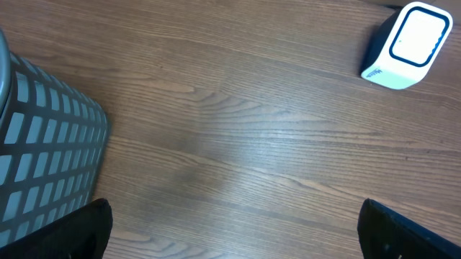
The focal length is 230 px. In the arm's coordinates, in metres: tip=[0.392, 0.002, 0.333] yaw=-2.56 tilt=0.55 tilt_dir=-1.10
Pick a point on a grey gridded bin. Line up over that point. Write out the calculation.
Grey gridded bin: at (55, 125)
Spot straight below the gripper: (218, 164)
Gap right in the image ≈ -0.176 m
Gap up in the image ≈ 0.050 m
Image right, in the arm's axes = (cos(yaw), sin(yaw)) = (cos(-2.56), sin(-2.56)) = (-0.836, -0.549)
Image up, in the arm's axes = (-sin(yaw), cos(yaw)) = (0.549, -0.836)
Move = gap right × image right + gap up × image up = -0.176 × (-0.836, -0.549) + 0.050 × (0.549, -0.836) = (0.175, 0.055) m
Goal = tip + move = (0.392, 0.002) + (0.175, 0.055) = (0.567, 0.057) m
Length of the move = √(0.175² + 0.055²) = 0.183 m
Lined up before the move (within 0.02 m)? 0.183 ≥ 0.02, so no
